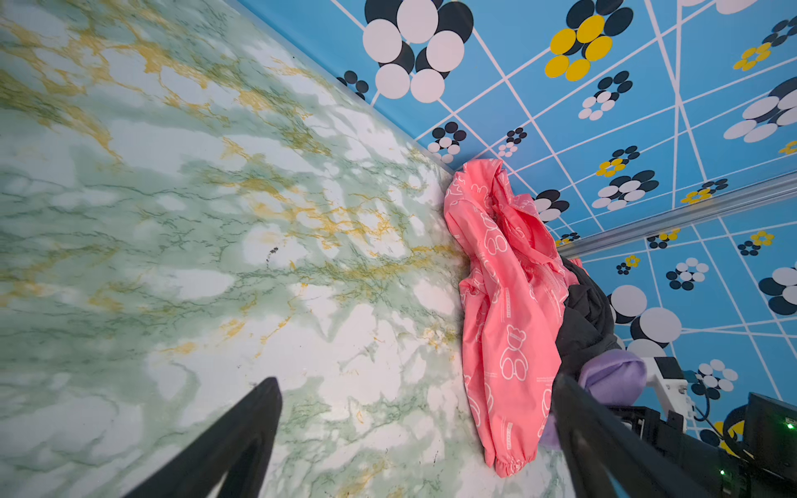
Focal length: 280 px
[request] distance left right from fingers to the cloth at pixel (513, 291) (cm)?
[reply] right by 15.0 centimeters
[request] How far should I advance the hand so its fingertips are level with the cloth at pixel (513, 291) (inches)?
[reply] about 10.6 inches
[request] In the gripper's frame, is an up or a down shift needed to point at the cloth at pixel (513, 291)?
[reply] down
